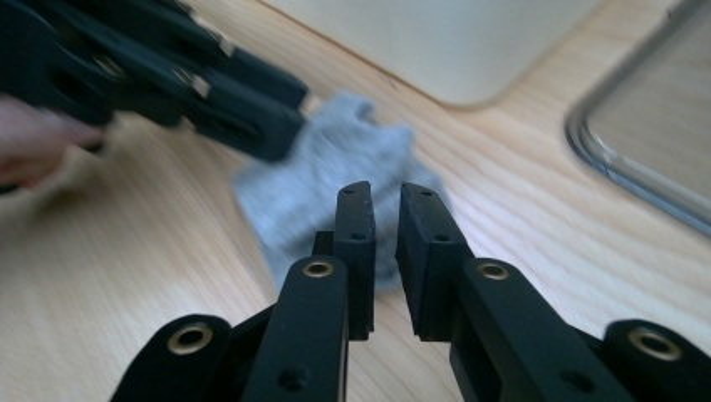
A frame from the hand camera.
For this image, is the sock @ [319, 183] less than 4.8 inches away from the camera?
Nope
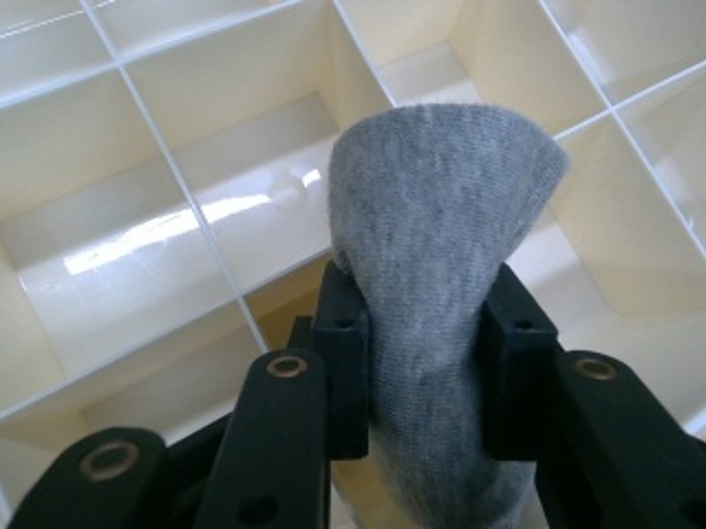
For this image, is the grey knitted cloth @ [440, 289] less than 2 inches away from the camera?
Nope
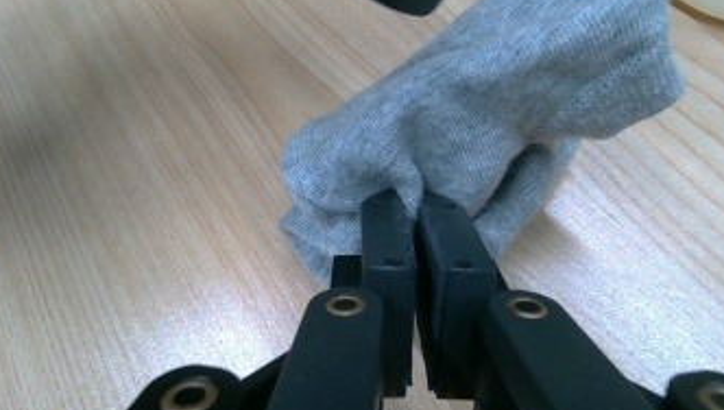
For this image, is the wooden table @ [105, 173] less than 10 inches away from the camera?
Yep
